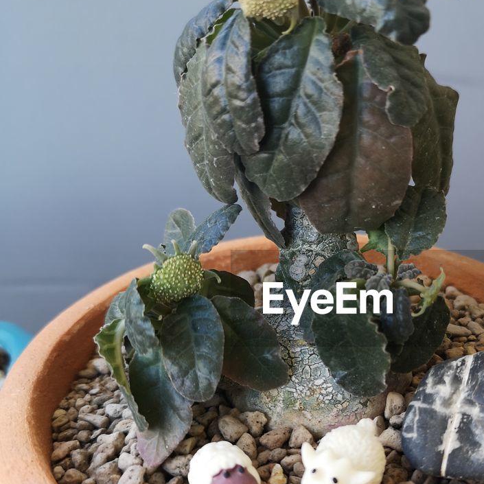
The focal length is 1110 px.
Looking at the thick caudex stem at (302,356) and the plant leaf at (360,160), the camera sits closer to the plant leaf.
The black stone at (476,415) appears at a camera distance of 293 millimetres.
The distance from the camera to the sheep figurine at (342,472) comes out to 280 millimetres.
